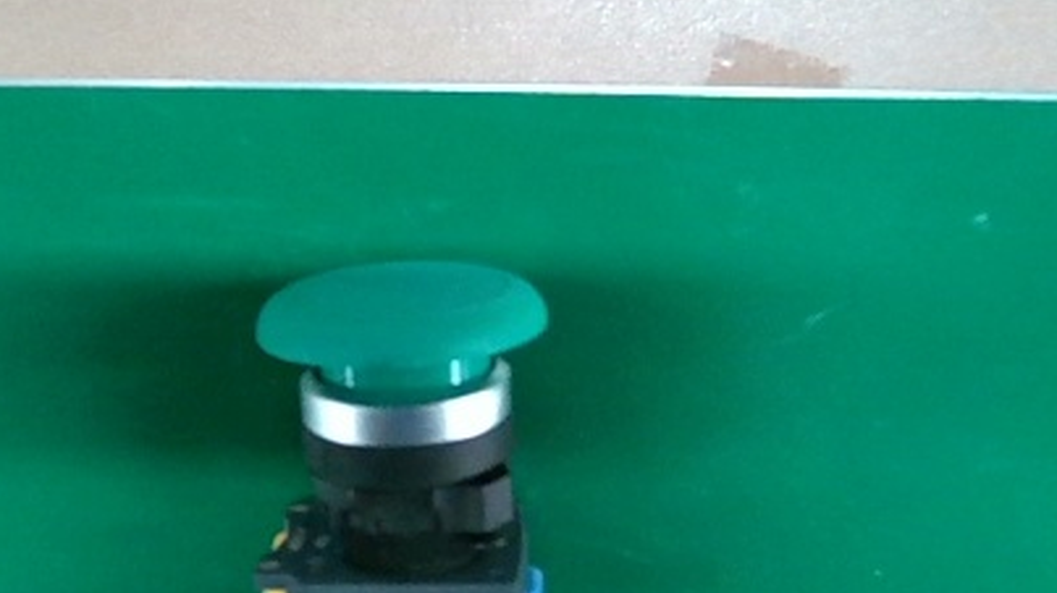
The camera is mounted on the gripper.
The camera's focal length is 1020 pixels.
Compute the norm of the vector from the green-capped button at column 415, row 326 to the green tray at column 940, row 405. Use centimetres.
Around 8.1 cm, point to point.
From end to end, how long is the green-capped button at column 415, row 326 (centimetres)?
Maybe 3.9 cm.
